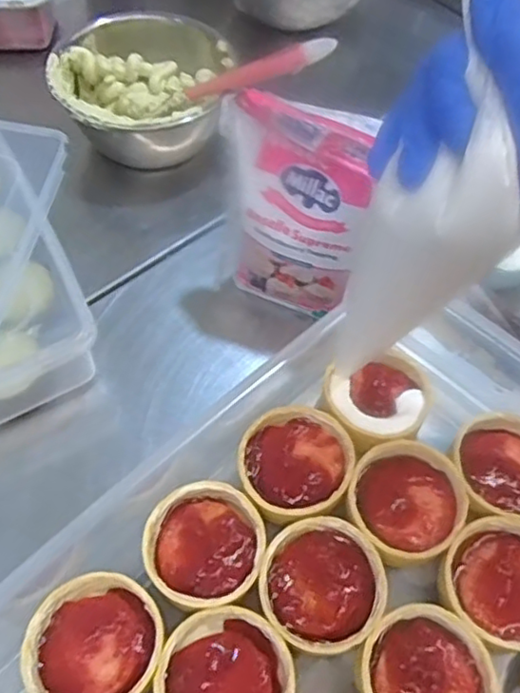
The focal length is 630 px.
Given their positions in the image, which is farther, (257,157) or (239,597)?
(257,157)

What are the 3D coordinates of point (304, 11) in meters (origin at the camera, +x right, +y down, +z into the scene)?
(0.051, -0.380, 0.714)

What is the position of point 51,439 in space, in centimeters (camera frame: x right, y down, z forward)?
(-16.1, 7.2, 49.2)

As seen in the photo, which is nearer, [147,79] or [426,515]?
[426,515]

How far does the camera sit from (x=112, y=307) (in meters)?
0.553

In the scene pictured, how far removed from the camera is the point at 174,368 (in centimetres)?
53.2

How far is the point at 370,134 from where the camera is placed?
0.428m

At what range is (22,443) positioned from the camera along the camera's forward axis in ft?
1.592

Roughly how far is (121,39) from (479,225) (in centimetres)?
65.8

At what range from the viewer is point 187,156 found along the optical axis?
0.620 metres

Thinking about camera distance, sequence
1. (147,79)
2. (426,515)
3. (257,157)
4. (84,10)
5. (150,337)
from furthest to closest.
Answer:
(84,10), (147,79), (150,337), (257,157), (426,515)

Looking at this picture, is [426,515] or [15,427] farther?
[15,427]

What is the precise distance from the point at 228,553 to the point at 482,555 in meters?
0.142

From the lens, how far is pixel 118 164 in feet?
2.048

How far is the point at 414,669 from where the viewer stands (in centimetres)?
32.6

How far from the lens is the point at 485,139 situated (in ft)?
0.766

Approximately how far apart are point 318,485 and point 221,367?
0.565 ft

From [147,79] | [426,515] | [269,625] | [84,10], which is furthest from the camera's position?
[84,10]

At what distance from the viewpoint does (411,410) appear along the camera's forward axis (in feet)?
1.309

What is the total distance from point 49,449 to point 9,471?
32mm

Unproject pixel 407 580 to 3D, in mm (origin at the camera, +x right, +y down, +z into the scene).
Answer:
(86, 136, 372)

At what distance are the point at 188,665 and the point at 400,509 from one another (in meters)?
0.143

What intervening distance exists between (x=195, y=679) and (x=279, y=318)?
1.018 feet
